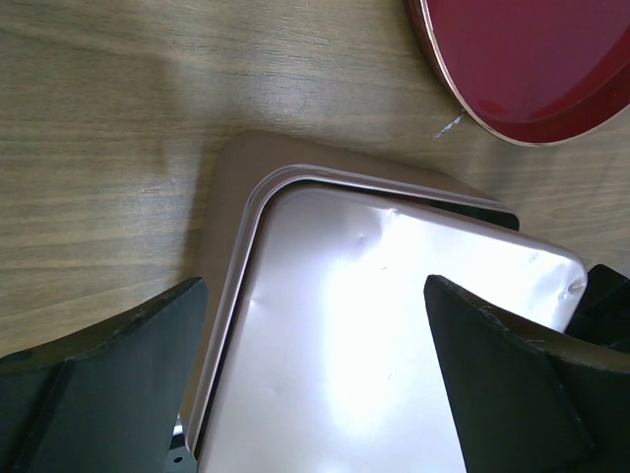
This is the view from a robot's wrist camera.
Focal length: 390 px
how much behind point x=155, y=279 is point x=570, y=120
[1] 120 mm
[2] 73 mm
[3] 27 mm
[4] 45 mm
[2] 73 mm
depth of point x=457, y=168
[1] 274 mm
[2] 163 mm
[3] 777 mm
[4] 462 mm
[1] 274 mm
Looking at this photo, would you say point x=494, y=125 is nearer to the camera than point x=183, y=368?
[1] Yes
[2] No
[2] No
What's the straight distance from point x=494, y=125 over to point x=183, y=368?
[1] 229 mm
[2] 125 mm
[1] 229 mm
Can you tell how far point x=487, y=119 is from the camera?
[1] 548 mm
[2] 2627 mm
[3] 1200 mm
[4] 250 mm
[4] 250 mm
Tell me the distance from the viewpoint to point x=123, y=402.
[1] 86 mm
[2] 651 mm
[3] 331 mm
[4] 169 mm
[1] 86 mm
